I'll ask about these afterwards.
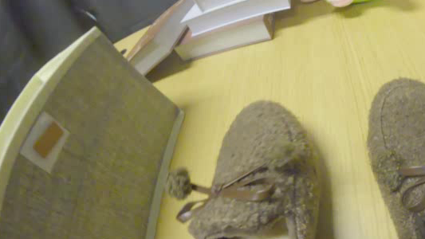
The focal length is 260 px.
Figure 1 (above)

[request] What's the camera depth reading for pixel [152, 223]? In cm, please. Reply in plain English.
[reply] Maybe 26.2 cm.
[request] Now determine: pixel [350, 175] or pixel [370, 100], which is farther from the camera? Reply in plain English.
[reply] Looks like pixel [370, 100].
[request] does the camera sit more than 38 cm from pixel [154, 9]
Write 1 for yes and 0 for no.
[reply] 1
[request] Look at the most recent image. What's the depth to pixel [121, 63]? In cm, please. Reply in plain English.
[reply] I'd say 26.4 cm.
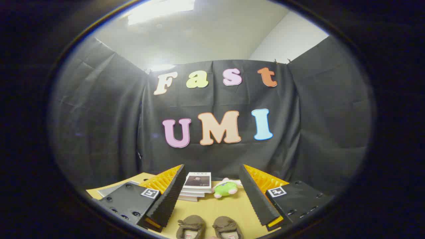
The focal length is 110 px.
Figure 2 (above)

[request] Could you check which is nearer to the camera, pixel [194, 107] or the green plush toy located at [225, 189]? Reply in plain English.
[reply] I'd say the green plush toy located at [225, 189].
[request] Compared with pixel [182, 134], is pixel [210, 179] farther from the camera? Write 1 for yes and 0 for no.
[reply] 0
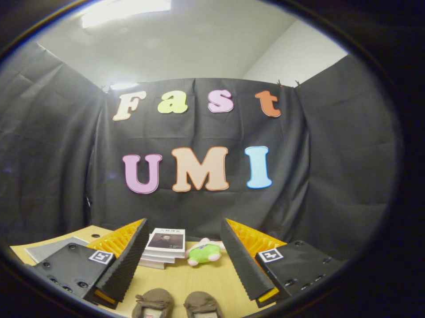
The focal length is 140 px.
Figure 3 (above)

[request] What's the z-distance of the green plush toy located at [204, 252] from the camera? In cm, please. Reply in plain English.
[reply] 44.9 cm from the camera.
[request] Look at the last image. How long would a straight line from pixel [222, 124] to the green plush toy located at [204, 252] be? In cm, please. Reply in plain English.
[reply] ~91.7 cm
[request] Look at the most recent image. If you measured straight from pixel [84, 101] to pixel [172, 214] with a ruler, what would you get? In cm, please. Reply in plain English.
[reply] roughly 128.8 cm
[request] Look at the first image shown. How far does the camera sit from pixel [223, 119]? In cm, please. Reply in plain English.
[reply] 31.4 cm, roughly.
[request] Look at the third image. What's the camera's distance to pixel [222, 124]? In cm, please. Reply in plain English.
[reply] It's about 103.4 cm away.
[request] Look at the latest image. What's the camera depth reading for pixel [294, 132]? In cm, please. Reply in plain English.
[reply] It's about 103.0 cm away.
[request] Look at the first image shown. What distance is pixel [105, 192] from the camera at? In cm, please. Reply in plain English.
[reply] 22.2 cm from the camera.
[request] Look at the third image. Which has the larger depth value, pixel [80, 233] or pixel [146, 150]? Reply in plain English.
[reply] Pixel [146, 150], by depth.
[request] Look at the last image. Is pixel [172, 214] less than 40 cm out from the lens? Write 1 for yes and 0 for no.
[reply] 0
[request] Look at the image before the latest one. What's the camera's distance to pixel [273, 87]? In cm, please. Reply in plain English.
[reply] 102.4 cm.
